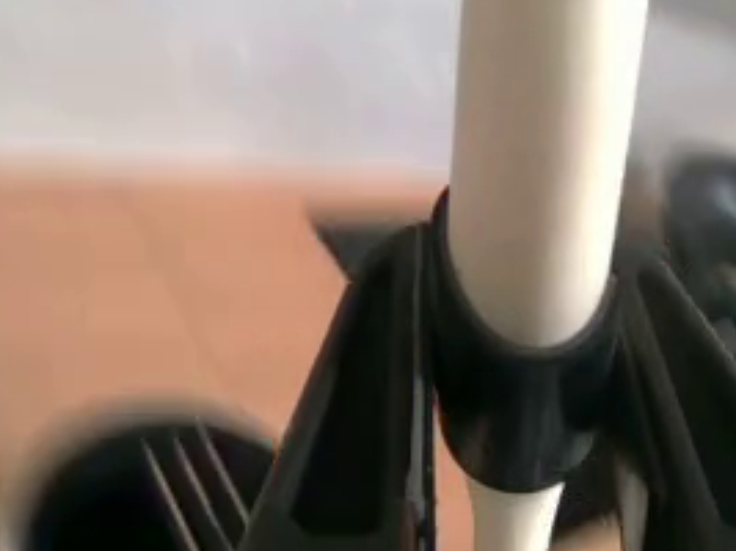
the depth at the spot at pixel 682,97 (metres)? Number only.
1.209
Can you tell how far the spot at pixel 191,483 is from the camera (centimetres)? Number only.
38.8
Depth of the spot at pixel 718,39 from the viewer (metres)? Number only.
1.150
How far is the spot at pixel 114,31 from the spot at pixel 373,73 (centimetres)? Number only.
28.7
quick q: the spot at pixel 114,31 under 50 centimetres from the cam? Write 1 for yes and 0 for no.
0
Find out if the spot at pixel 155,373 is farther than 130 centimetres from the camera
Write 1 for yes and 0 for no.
0
